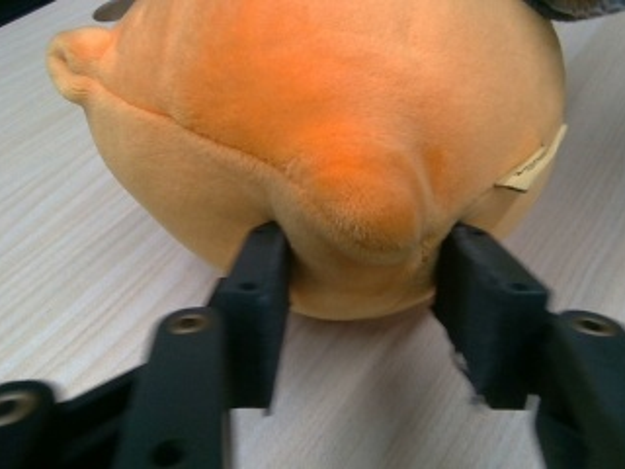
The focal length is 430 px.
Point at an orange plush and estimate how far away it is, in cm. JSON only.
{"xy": [336, 118], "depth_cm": 8.1}
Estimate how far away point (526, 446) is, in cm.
11.4
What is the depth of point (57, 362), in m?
0.149
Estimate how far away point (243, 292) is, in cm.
7.1
